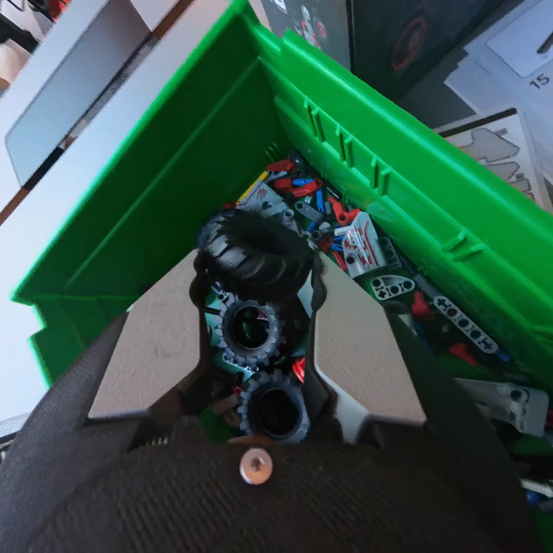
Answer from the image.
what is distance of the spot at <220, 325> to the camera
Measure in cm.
18.4 centimetres
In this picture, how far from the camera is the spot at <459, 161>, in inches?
3.5 inches
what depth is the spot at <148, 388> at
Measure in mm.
65 millimetres
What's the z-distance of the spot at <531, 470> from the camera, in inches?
5.9 inches
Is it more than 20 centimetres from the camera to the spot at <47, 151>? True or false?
True
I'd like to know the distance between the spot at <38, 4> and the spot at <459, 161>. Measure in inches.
77.8 inches
